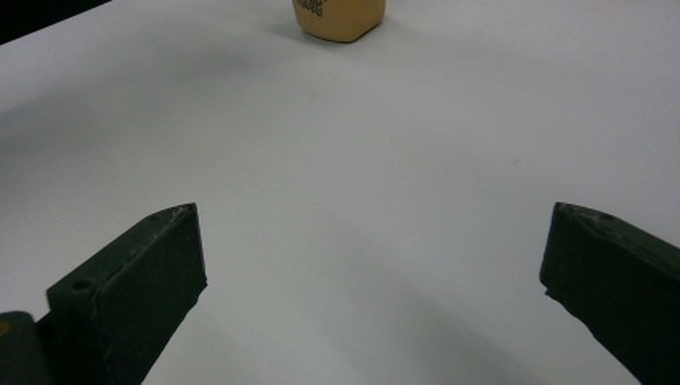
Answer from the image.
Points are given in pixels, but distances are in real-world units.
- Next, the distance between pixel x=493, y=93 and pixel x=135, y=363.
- I'd say 9.3 inches.
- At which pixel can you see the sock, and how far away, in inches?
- I can't see the sock here.
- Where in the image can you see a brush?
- The camera can't see the brush from here.
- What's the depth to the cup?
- Roughly 11.2 inches from the viewpoint.
